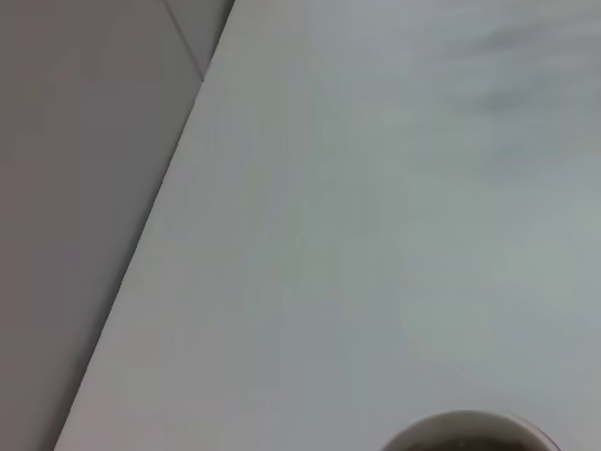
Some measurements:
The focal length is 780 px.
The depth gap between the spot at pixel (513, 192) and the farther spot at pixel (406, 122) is 7.6 centimetres.
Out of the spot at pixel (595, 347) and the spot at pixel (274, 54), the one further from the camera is the spot at pixel (274, 54).
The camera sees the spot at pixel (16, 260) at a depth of 43.6 centimetres.
